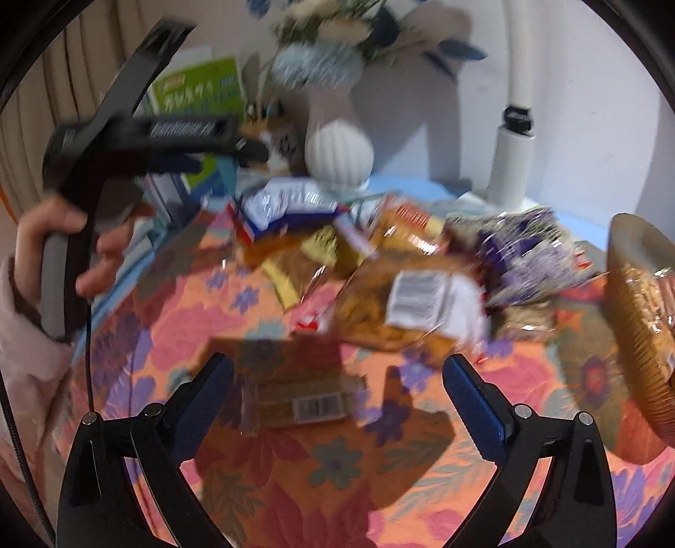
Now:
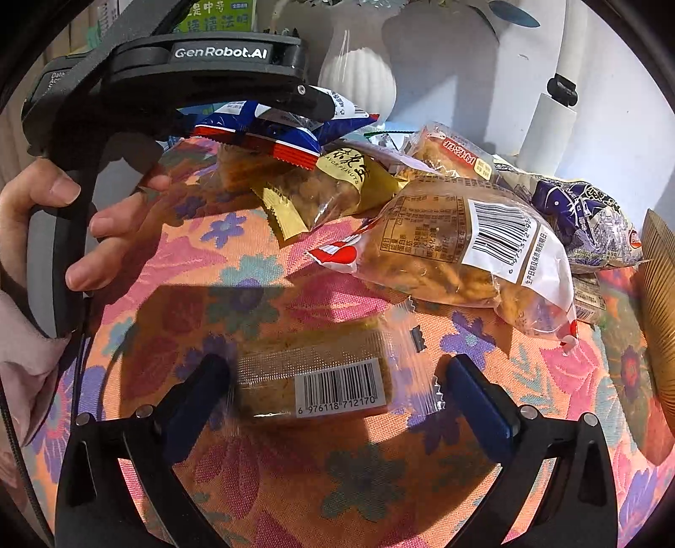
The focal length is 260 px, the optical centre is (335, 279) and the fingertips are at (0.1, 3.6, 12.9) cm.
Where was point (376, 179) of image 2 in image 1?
[346, 253]
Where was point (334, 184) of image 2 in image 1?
[316, 262]
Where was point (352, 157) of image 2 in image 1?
[330, 236]
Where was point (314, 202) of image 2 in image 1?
[303, 278]
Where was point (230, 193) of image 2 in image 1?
[246, 269]
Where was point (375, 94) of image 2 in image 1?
[353, 159]
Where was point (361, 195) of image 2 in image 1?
[336, 268]
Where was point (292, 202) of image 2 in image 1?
[289, 278]
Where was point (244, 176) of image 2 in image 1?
[253, 255]
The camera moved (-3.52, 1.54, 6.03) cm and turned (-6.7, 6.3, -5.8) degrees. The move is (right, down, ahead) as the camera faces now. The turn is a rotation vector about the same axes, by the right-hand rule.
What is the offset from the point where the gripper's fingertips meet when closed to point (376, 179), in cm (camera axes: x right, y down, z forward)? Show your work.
Same point in image 1: (346, 253)
Lens distortion: small
Without the rotation = (346, 253) rotated by (6.7, -6.3, 5.8) degrees = (322, 222)
Shift in x = 322 - 376 = -54 px
Pixels from centre = 322 - 335 = -13 px
Depth = (focal length * move right - pixels from centre * move ahead) / shift = (260 * (-3.52) - (-13) * 6.03) / (-54) = (-915.2 - (-78.39)) / (-54) = -836.81 / (-54) = 15.5 cm
Right of the camera ≈ 2.6 cm
Down from the camera ≈ -6.4 cm
Offset = (right, down, depth) - fingertips = (2.6, -6.4, 15.5) - (0.1, 3.6, 12.9) = (2.5, -10.0, 2.6) cm
Between the fingers? no
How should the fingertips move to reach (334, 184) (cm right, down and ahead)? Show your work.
Same point in image 1: (316, 262)
Lens distortion: small
Without the rotation = (316, 262) rotated by (6.7, -6.3, 5.8) degrees = (290, 227)
Shift in x = 290 - 334 = -44 px
Pixels from centre = 290 - 335 = -45 px
Depth = (focal length * move right - pixels from centre * move ahead) / shift = (260 * (-3.52) - (-45) * 6.03) / (-44) = (-915.2 - (-271.35)) / (-44) = -643.85 / (-44) = 14.6 cm
Right of the camera ≈ -0.1 cm
Down from the camera ≈ -5.6 cm
Offset = (right, down, depth) - fingertips = (-0.1, -5.6, 14.6) - (0.1, 3.6, 12.9) = (-0.2, -9.2, 1.7) cm
Between the fingers? no
